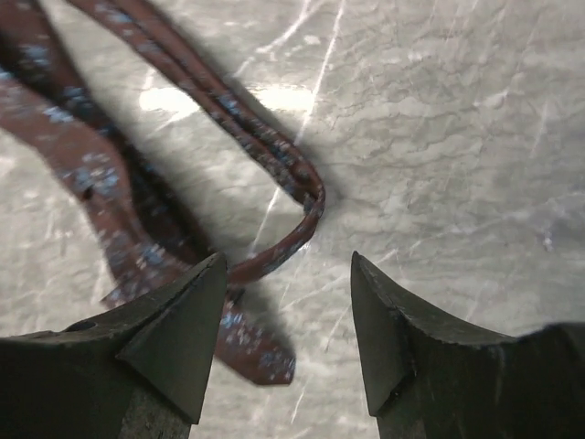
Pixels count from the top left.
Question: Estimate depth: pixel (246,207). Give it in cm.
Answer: 23.9 cm.

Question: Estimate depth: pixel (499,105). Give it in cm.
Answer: 19.1 cm.

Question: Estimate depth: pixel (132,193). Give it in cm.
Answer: 23.6 cm.

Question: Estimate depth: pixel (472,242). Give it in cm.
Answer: 21.2 cm.

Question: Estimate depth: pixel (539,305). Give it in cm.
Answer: 21.1 cm.

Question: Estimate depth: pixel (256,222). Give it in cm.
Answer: 24.0 cm.

